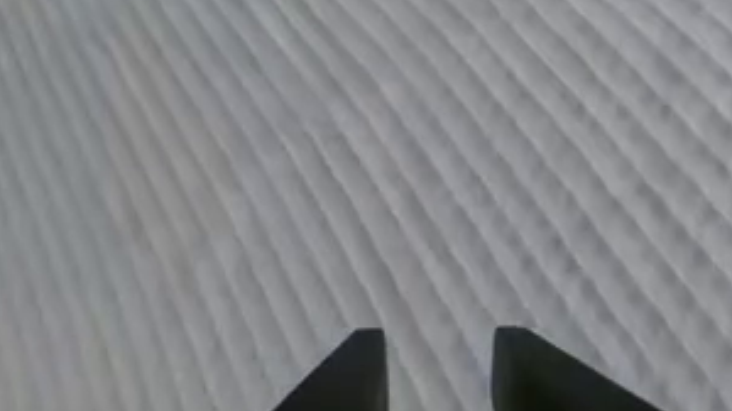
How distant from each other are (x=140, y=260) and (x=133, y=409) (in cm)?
4.3

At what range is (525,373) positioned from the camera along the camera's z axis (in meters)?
0.088

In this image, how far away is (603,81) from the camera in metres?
0.195

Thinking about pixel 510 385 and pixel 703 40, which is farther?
pixel 703 40

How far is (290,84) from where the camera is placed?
0.764 ft

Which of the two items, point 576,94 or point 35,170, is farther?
point 35,170

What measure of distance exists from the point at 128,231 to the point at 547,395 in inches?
6.74

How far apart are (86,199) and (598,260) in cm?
15.1

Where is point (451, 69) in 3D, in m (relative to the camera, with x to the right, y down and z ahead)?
(0.023, -0.036, 0.214)

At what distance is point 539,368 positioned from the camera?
0.294 feet

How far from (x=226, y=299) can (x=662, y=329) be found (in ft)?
0.348

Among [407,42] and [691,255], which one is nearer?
[691,255]

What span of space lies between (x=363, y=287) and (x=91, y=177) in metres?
0.102

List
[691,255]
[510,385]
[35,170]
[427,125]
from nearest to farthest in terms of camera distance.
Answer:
[510,385] → [691,255] → [427,125] → [35,170]

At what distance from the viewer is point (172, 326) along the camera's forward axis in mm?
209

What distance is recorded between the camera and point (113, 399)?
0.671 feet

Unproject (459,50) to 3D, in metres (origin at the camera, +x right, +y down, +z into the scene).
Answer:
(0.025, -0.042, 0.216)

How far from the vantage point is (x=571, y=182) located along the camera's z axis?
0.613 ft

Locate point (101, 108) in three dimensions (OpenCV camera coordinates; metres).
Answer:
(-0.085, -0.031, 0.259)

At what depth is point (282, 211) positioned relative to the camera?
0.698 feet

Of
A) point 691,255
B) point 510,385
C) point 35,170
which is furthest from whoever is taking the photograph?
point 35,170

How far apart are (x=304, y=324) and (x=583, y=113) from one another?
0.279 ft

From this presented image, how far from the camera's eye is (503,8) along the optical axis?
217mm
